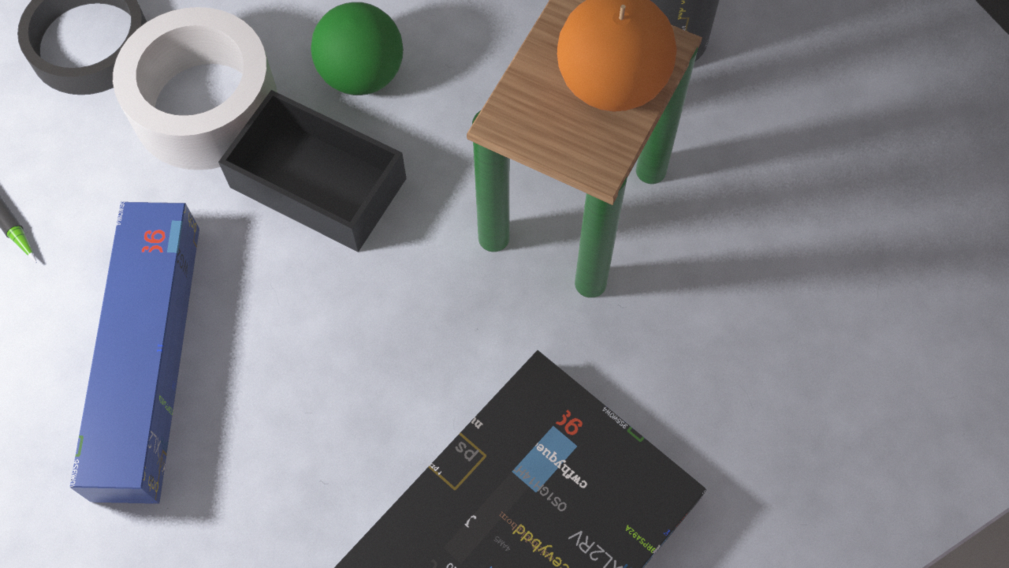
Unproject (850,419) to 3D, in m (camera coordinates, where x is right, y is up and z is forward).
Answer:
(0.228, -0.089, 0.765)

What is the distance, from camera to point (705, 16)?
2.690 feet

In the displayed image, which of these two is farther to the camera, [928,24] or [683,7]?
[928,24]

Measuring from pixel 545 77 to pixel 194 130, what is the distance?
26.2 centimetres

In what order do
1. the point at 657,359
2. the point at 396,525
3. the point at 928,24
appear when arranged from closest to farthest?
the point at 396,525 → the point at 657,359 → the point at 928,24

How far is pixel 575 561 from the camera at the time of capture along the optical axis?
2.315 ft

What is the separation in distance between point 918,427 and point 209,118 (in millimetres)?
522

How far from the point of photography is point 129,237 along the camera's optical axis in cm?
77.5

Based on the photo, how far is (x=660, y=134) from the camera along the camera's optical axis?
0.77m

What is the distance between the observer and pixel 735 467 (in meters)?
0.75

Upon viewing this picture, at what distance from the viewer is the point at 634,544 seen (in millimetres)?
710

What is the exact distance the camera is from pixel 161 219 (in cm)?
78.1

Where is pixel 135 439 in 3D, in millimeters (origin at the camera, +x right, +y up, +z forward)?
(-229, -97, 719)

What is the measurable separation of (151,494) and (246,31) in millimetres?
333

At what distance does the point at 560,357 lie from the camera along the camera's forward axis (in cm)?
78.3

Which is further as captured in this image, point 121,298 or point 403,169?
point 403,169

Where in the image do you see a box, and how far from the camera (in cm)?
(136, 355), 74.1 cm

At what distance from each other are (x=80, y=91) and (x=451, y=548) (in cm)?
44.5
